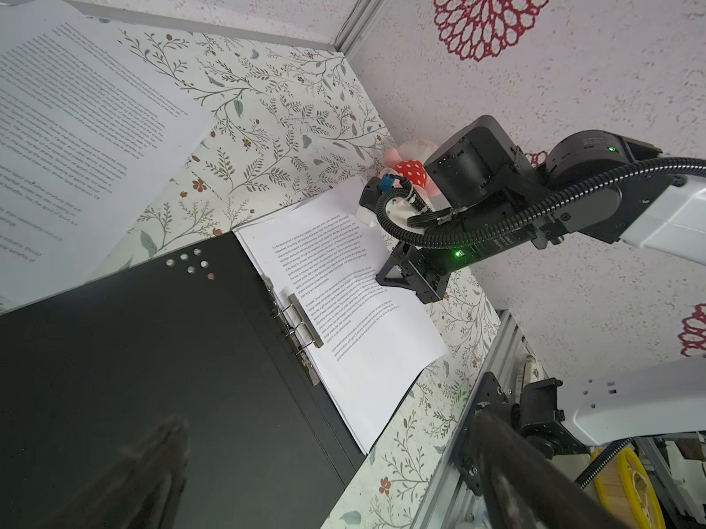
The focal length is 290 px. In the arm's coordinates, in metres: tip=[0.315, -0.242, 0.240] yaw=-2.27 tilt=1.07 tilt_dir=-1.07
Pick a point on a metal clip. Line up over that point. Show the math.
Metal clip: pixel (303, 321)
Where the gripper would land: (187, 433)
Error right in the picture ≈ 0.099 m
Error up in the picture ≈ 0.109 m
Picture right, in the arm's axes = (cos(yaw), sin(yaw)) = (cos(-2.27), sin(-2.27)) = (-0.644, -0.765)
Picture up, in the arm's axes = (-sin(yaw), cos(yaw)) = (0.765, -0.644)
Move = error right × picture right + error up × picture up = 0.099 × (-0.644, -0.765) + 0.109 × (0.765, -0.644) = (0.020, -0.146) m
New position = tip + move = (0.315, -0.242) + (0.020, -0.146) = (0.335, -0.388) m
Distance to move = √(0.020² + (-0.146)²) = 0.147 m
Already lined up (within 0.02 m)? 0.147 ≥ 0.02, so no
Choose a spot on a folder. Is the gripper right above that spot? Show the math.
Folder: pixel (120, 366)
Where the gripper would land: (187, 433)
Error right in the picture ≈ -0.065 m
Error up in the picture ≈ 0.048 m
Picture right, in the arm's axes = (cos(yaw), sin(yaw)) = (cos(-2.27), sin(-2.27)) = (-0.644, -0.765)
Picture up, in the arm's axes = (-sin(yaw), cos(yaw)) = (0.765, -0.644)
Move = error right × picture right + error up × picture up = -0.065 × (-0.644, -0.765) + 0.048 × (0.765, -0.644) = (0.079, 0.019) m
New position = tip + move = (0.315, -0.242) + (0.079, 0.019) = (0.394, -0.223) m
Distance to move = √(0.079² + 0.019²) = 0.081 m
Lined up (within 0.02 m)? 0.081 ≥ 0.02, so no
